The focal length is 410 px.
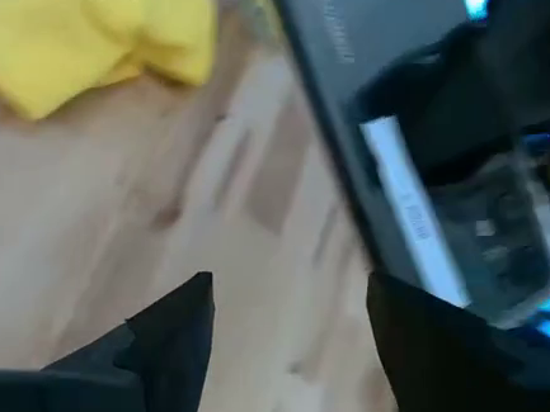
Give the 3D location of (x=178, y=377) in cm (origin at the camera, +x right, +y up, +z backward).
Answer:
(-1.6, -2.9, -6.8)

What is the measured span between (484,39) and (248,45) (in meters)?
0.298

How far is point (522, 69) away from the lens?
5.71 inches

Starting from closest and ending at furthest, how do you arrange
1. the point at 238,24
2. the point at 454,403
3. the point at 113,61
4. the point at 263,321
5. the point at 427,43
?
the point at 454,403
the point at 427,43
the point at 113,61
the point at 263,321
the point at 238,24

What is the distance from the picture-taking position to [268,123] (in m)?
0.395

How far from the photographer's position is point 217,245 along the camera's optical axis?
32.4cm

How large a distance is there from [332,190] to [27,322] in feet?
0.973

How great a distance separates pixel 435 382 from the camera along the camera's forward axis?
7.0cm

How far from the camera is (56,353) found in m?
0.233

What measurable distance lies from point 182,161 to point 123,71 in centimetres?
7.9

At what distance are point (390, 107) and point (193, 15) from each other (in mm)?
233

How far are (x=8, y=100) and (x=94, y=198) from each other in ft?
0.267

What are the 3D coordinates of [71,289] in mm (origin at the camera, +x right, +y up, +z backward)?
(-128, -53, -247)

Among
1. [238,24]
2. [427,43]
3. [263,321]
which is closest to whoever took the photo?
[427,43]

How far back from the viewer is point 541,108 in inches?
5.72

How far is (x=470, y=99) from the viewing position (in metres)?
0.145

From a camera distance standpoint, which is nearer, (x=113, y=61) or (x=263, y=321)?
(x=113, y=61)

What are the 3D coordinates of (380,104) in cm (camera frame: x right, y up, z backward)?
(3.7, 3.6, -14.8)

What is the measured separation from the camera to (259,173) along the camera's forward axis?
371 mm

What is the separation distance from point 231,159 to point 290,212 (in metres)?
0.074

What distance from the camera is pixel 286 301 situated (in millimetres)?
354

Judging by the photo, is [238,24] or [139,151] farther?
[238,24]

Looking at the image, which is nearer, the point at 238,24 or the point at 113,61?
the point at 113,61
